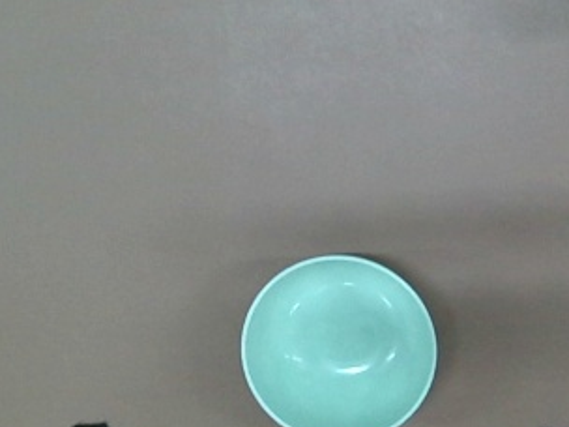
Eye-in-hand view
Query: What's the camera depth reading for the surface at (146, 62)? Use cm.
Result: Estimated at 54.8 cm.
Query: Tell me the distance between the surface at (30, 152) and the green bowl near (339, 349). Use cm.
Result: Around 27.6 cm, point to point.
